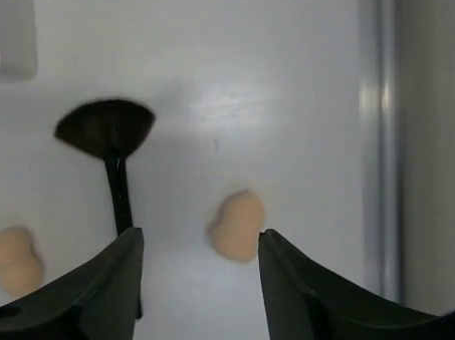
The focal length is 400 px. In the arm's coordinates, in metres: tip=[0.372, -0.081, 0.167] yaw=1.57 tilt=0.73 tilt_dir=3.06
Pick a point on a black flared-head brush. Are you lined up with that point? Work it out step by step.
Black flared-head brush: pixel (104, 128)
Going straight down, the gripper lands at: (185, 174)
Offset right in the image ≈ -0.062 m
Offset up in the image ≈ 0.038 m
Image right, in the arm's axes = (cos(yaw), sin(yaw)) = (cos(1.57), sin(1.57)) = (0.001, 1.000)
Image up, in the arm's axes = (-sin(yaw), cos(yaw)) = (-1.000, 0.001)
Move = offset right · image right + offset up · image up = -0.062 · (0.001, 1.000) + 0.038 · (-1.000, 0.001) = (-0.038, -0.062) m
Goal = tip + move = (0.372, -0.081) + (-0.038, -0.062) = (0.334, -0.143) m
Length of the move = √((-0.038)² + (-0.062)²) = 0.073 m
Lined up (within 0.02 m)? 0.073 ≥ 0.02, so no
